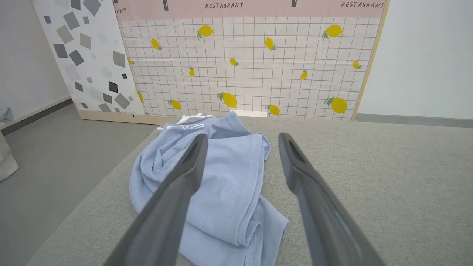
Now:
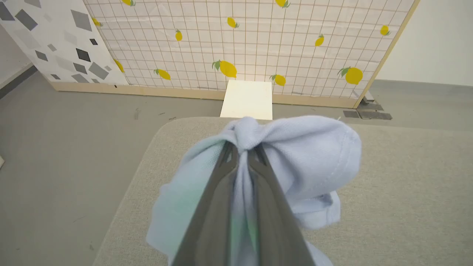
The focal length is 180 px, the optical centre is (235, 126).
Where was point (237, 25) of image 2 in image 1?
[237, 63]
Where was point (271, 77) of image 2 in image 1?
[266, 106]
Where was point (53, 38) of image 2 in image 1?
[92, 72]
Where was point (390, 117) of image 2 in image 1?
hidden
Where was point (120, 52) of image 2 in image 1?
[143, 85]
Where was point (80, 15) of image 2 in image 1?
[119, 55]
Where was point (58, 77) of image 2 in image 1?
[86, 106]
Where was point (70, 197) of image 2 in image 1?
[68, 200]
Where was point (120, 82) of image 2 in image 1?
[138, 111]
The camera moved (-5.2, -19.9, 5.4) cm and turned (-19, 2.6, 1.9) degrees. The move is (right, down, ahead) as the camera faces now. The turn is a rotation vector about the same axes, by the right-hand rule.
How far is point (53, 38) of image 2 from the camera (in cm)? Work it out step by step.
Same point in image 1: (92, 72)
Lens distortion: too large to triangulate
Depth ~ 82.2 cm
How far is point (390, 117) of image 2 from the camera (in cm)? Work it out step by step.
Same point in image 1: hidden, so can't triangulate
Depth ~ 92.5 cm
